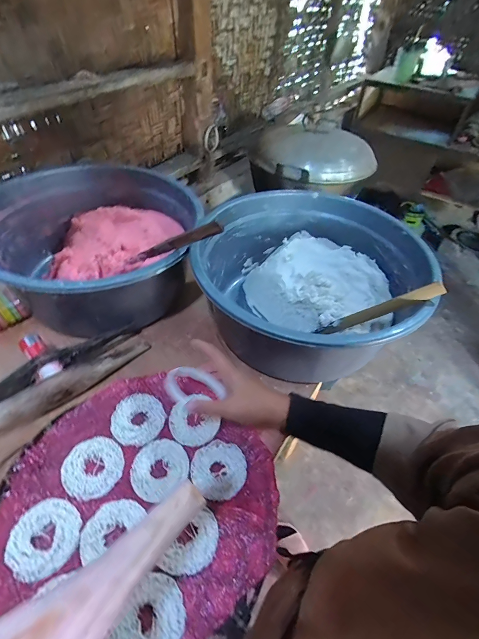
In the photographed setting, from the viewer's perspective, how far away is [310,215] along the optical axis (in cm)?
73.4

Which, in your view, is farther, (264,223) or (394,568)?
(264,223)

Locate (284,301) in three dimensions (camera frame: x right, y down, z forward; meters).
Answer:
(0.090, -0.035, 0.645)

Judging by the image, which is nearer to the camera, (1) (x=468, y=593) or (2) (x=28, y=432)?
(1) (x=468, y=593)

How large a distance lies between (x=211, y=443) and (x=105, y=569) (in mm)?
300

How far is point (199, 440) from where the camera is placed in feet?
1.629

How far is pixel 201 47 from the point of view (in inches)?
41.29

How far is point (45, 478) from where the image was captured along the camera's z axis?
44.4 centimetres

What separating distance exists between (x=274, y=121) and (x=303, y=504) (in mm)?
1733

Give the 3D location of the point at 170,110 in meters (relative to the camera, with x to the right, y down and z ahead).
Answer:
(-0.250, -0.756, 1.173)

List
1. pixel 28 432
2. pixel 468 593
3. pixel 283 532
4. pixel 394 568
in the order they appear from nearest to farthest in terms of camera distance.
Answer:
pixel 468 593 → pixel 394 568 → pixel 28 432 → pixel 283 532

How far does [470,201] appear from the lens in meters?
2.152

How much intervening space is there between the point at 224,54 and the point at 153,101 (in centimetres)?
42.1

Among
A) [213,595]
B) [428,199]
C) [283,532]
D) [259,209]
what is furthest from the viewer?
[428,199]

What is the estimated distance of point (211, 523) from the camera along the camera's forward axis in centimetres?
42.0

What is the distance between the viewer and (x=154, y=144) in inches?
46.48

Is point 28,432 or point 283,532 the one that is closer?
point 28,432

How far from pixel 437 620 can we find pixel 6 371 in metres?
0.648

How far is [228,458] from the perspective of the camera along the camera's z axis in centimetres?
47.3

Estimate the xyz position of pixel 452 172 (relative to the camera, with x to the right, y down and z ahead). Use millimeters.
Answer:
(1413, -972, 2153)

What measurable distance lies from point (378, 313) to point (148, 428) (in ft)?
1.338

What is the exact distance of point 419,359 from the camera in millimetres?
1758

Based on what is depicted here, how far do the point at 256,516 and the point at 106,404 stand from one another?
0.281 m
